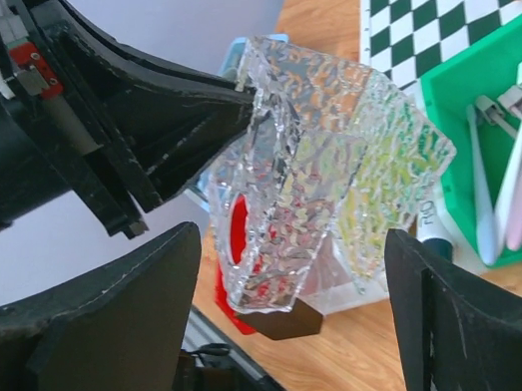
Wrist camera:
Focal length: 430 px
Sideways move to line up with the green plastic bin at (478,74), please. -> Right by 6.4 inches
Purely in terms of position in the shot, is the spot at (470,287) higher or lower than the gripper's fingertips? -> Lower
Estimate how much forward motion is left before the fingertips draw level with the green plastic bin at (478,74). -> 9.7 inches
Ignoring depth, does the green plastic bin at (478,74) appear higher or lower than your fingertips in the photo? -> Higher
